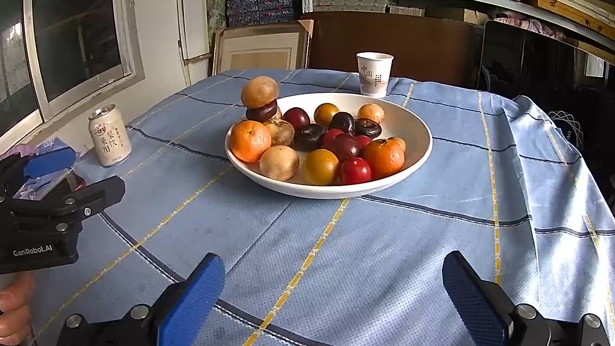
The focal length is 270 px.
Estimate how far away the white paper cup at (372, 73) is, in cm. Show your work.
Real size ~ 6.2 cm
Edges: (358, 71), (389, 77)
Size in the image = sqrt((389 - 358)**2 + (77 - 71)**2) = 32 px
Distance from the camera = focal length * real size / size in the image = 270 * 6.2 / 32 = 52.3 cm
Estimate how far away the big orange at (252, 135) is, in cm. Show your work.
Real size ~ 4.6 cm
Edges: (235, 155), (263, 124)
Size in the image = sqrt((263 - 235)**2 + (155 - 124)**2) = 42 px
Distance from the camera = focal length * real size / size in the image = 270 * 4.6 / 42 = 29.6 cm
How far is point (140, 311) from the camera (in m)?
0.061
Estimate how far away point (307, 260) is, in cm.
21.9
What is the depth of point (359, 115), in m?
0.395
